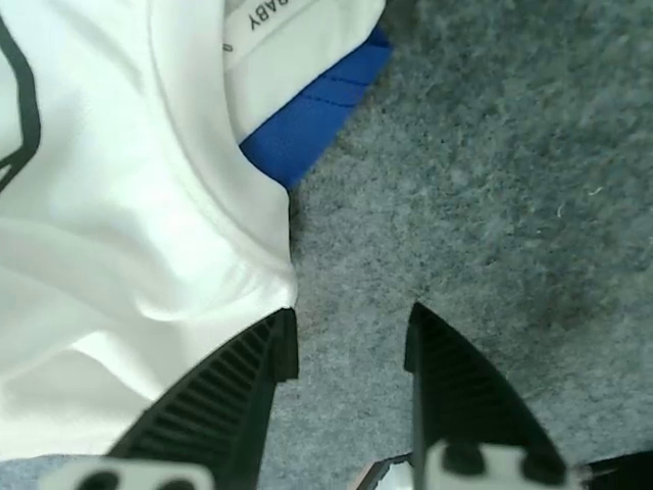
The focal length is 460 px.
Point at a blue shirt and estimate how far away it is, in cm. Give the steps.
Location: (317, 116)
Opposite edges: (260, 170), (386, 61)
Apparent span = sqrt((386 - 260)**2 + (170 - 61)**2) = 167 px
True span ~ 4.7 cm
Distance from the camera = focal length * true span / apparent span = 460 * 4.7 / 167 = 12.9 cm
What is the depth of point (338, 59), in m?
0.124
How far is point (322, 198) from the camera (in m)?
0.161
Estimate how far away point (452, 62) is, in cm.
14.1
